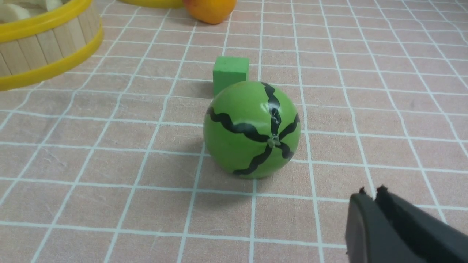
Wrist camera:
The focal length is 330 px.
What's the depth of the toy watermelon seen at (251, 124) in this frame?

About 9 inches.

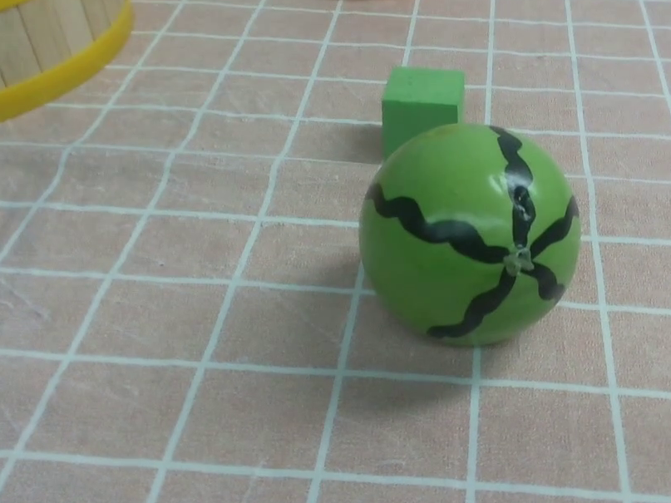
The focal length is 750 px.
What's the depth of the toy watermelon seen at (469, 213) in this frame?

About 9 inches.

